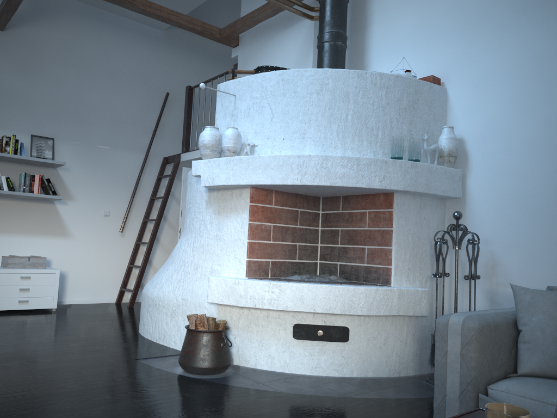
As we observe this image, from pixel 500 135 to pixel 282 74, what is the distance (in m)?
1.73

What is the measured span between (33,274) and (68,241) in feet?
3.02

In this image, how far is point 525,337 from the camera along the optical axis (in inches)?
95.9

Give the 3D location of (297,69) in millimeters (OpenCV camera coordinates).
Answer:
(151, -1088, 3776)

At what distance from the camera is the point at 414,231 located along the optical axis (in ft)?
12.2

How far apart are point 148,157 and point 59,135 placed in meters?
1.30

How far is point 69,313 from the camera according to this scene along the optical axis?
5815 mm

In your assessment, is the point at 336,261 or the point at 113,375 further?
the point at 336,261

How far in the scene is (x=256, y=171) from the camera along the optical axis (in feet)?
11.9

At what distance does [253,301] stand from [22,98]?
15.4 ft

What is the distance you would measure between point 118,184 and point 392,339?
16.2ft

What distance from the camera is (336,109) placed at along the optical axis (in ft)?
12.1

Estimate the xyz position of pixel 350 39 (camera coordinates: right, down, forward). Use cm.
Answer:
(74, -174, 496)

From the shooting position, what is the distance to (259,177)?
11.9ft

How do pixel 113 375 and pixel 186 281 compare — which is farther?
pixel 186 281

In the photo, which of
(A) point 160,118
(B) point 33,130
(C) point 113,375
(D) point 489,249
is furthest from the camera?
(A) point 160,118

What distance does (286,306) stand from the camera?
347 centimetres

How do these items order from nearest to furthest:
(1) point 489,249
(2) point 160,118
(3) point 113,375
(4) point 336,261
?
(3) point 113,375, (1) point 489,249, (4) point 336,261, (2) point 160,118

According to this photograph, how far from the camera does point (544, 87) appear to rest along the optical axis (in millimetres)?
3437

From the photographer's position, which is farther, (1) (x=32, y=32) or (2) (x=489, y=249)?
(1) (x=32, y=32)

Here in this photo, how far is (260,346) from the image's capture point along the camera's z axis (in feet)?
11.9

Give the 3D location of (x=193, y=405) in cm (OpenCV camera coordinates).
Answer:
(-48, 110, 271)

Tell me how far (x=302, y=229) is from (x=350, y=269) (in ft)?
1.72
